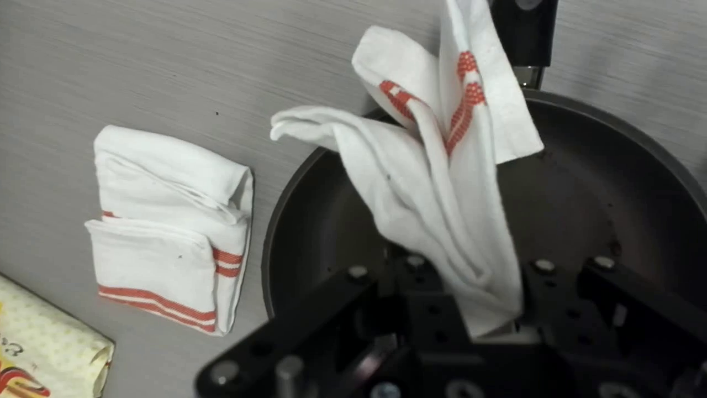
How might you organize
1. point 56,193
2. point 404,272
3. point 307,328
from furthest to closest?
point 56,193 → point 404,272 → point 307,328

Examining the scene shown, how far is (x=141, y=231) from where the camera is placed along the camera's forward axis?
0.389 m

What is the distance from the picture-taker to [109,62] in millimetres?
354

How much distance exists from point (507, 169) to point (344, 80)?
137 millimetres

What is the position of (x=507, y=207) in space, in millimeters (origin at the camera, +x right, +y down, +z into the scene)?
(115, 5, 304)

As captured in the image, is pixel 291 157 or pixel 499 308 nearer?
pixel 499 308

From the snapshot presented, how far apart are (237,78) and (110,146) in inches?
5.34

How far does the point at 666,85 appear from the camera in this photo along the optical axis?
261mm

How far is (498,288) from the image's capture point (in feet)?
0.410

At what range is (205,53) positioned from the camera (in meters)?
0.329

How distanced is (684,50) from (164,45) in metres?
0.374

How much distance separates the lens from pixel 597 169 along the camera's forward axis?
27.4 centimetres

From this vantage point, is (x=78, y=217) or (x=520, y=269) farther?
(x=78, y=217)

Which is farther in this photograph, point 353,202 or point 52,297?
point 52,297

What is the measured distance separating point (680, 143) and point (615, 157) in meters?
0.054

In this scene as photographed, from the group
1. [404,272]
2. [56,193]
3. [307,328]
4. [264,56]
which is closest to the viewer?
[307,328]

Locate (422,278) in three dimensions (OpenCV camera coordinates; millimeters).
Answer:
(20, 22, 117)

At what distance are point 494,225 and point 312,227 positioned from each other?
225 mm

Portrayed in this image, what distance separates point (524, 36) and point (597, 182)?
0.120 m

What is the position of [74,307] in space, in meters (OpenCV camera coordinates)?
(-0.329, 0.127, 0.479)

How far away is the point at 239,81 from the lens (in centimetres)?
32.8

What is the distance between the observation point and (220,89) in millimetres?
335

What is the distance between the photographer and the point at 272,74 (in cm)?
31.8
